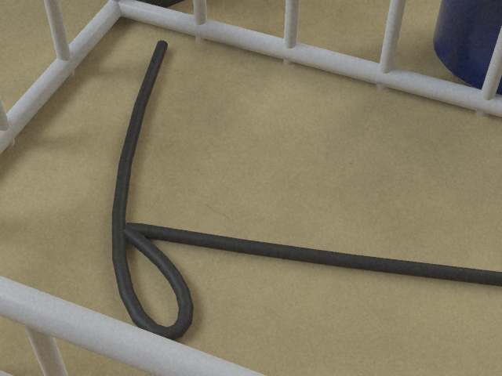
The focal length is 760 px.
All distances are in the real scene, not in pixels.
1. Next, the distance between pixel x=417, y=149 and pixel x=128, y=13. A rough figure will do. Tell me briefly.
161 mm
2. How much deeper does pixel x=201, y=26 sit in the image than pixel x=298, y=255? A rough figure will do. Answer in a sentence.
Pixel x=201, y=26 is 85 mm farther back.
3. Give me the direct distance from pixel x=298, y=255 to pixel x=201, y=26. A rough figure will do. Answer in a sentence.
It comes to 141 mm.
